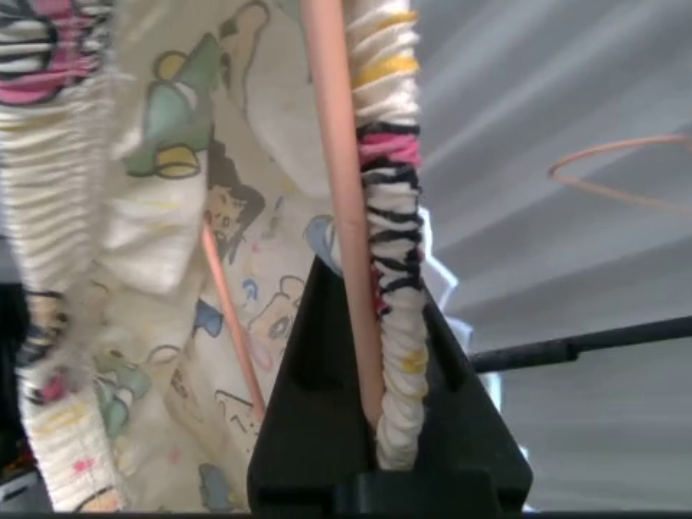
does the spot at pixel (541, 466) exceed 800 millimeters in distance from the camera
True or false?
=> true
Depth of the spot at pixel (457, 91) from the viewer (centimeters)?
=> The distance from the camera to the spot at pixel (457, 91) is 133.2 centimeters.
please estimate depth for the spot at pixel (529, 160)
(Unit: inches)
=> Seen from the camera, the spot at pixel (529, 160) lies at a depth of 48.0 inches.
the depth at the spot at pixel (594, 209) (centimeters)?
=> Relative to the camera, the spot at pixel (594, 209) sits at a depth of 111.1 centimeters.
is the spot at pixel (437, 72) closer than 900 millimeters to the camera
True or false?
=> false
